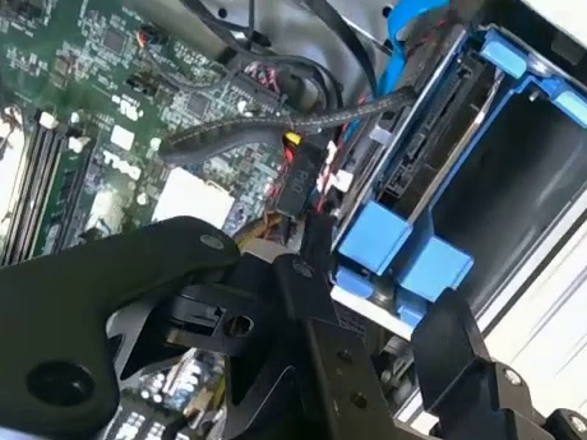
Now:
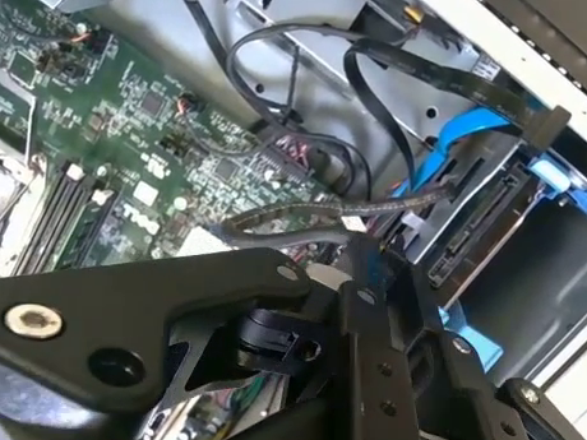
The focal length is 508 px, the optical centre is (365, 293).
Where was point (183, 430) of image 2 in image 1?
[192, 373]
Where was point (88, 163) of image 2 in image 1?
[62, 111]
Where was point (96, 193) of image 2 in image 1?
[71, 140]
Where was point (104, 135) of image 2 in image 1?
[72, 80]
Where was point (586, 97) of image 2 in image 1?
out of view
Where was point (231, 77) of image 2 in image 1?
[187, 1]
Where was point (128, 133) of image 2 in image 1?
[95, 75]
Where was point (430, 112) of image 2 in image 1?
[386, 11]
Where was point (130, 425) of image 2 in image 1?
on the gripper
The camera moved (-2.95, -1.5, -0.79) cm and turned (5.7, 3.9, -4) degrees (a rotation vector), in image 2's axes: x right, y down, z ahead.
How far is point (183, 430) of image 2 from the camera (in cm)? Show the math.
Match in image 1: (192, 373)
Lens distortion: small
With the camera's turn undone = (192, 373) rotated by (-5.7, -3.9, 4) degrees = (141, 414)
Shift in x = 141 − 183 = -42 px
Pixels from centre = 141 − 365 = -224 px
Depth = (focal length × move right − pixels from centre × move ahead) / shift = (508 × (-2.95) − (-224) × (-0.79)) / (-42) = (-1498.6 − 176.96) / (-42) = -1675.56 / (-42) = 39.9 cm
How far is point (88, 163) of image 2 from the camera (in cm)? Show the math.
Match in image 1: (62, 111)
Lens distortion: small
With the camera's turn undone = (62, 111) rotated by (-5.7, -3.9, 4) degrees = (36, 138)
Shift in x = 36 − 88 = -52 px
Pixels from centre = 36 − 365 = -329 px
Depth = (focal length × move right − pixels from centre × move ahead) / shift = (508 × (-2.95) − (-329) × (-0.79)) / (-52) = (-1498.6 − 259.91) / (-52) = -1758.51 / (-52) = 33.8 cm
